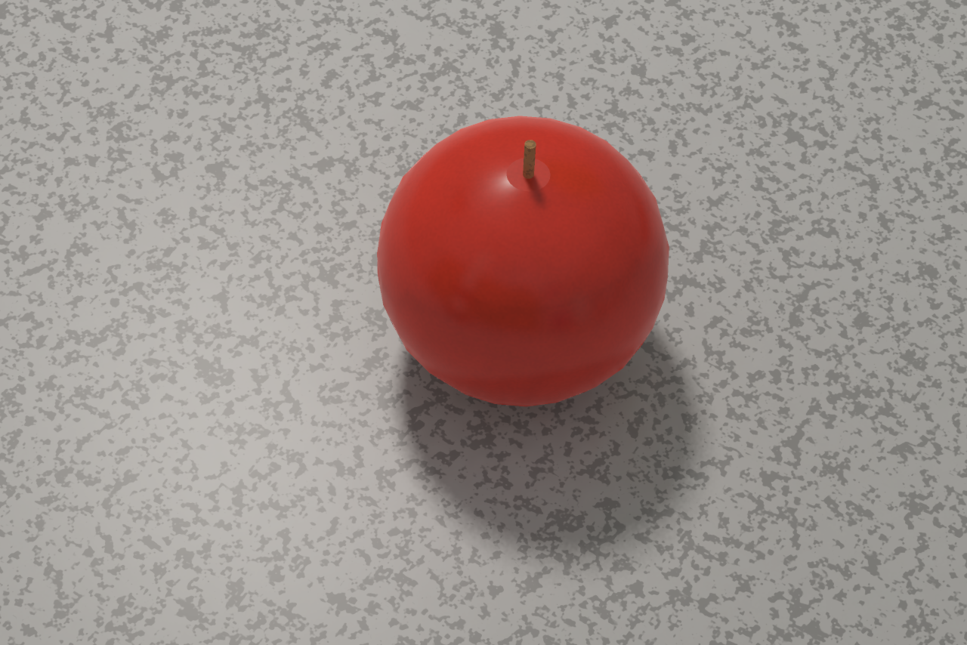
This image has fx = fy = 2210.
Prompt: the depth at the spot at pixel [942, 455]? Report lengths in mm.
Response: 523 mm

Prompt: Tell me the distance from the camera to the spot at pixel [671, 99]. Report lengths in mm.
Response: 588 mm

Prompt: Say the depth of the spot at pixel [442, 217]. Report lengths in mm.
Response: 489 mm

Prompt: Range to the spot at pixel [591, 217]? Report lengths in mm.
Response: 487 mm

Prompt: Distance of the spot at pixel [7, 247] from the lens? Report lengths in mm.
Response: 553 mm

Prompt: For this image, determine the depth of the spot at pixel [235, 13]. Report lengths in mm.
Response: 602 mm

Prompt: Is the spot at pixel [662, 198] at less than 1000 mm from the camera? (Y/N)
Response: Y

